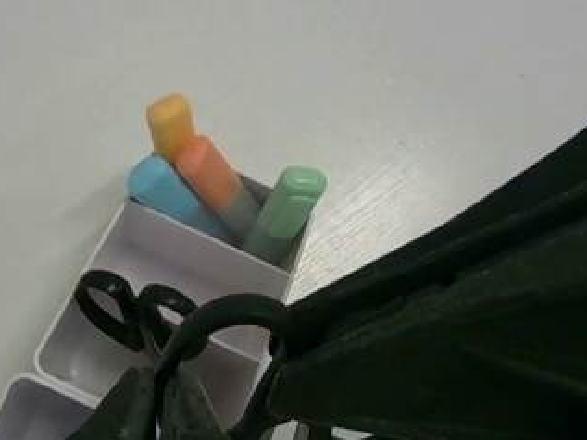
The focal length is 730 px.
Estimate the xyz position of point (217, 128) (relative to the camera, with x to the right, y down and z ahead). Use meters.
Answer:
(-0.051, -0.059, 0.482)

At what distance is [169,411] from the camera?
0.112 metres

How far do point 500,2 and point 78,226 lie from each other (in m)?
0.338

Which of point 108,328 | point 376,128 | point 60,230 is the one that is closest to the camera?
point 108,328

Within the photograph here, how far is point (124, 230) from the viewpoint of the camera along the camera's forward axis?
37.6 cm

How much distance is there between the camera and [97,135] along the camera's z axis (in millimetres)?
461

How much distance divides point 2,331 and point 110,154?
0.132m

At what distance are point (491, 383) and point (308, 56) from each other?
401 mm

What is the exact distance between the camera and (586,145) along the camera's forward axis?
0.459 ft

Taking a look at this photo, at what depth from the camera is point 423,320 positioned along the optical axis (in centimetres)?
12.8

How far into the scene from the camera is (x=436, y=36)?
53.8cm

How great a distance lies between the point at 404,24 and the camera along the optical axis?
53.4 cm

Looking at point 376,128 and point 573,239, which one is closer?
point 573,239

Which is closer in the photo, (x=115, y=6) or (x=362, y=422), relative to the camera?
(x=362, y=422)

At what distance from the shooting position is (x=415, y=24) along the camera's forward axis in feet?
1.759

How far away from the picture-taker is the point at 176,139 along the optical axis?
366mm

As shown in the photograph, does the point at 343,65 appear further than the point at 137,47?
Yes

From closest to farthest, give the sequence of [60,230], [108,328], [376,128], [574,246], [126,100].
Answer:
[574,246]
[108,328]
[60,230]
[126,100]
[376,128]

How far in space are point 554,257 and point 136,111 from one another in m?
0.384

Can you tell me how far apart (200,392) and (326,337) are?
28 millimetres

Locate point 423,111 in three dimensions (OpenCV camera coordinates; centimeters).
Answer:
(8.6, -7.2, 52.1)

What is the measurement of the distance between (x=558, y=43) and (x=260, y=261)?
312 mm

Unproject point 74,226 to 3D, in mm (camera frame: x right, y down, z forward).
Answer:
(-137, 4, 443)
